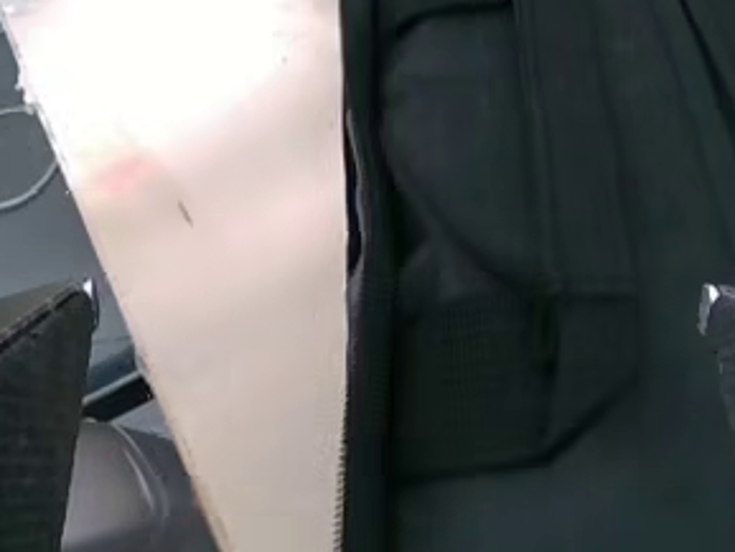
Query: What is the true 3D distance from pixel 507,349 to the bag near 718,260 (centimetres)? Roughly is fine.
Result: Estimated: 5 cm.
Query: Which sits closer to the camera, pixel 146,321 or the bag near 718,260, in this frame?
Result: The bag near 718,260 is closer to the camera.
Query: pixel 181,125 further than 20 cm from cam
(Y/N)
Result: Y
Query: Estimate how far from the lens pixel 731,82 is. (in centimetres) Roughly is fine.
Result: It's 26 cm away.
